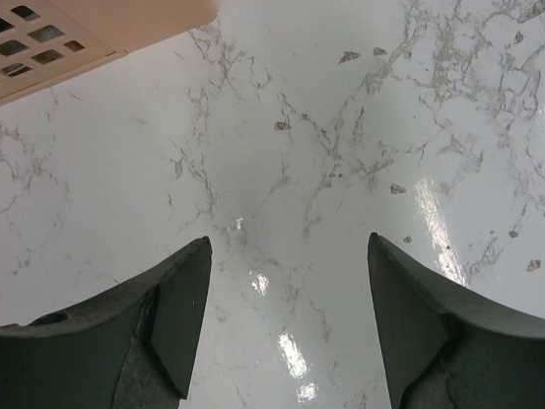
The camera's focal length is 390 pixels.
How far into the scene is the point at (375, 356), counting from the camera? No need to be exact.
25 cm
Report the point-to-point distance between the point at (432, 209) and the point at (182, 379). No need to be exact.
19 cm
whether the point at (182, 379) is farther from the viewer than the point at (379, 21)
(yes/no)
no
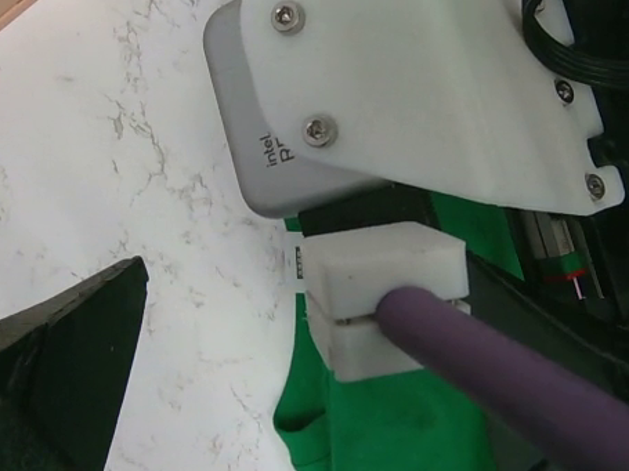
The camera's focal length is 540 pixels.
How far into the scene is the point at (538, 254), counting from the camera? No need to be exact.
13 cm
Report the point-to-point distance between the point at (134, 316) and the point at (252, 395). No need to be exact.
16 cm
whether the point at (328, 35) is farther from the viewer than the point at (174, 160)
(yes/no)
no
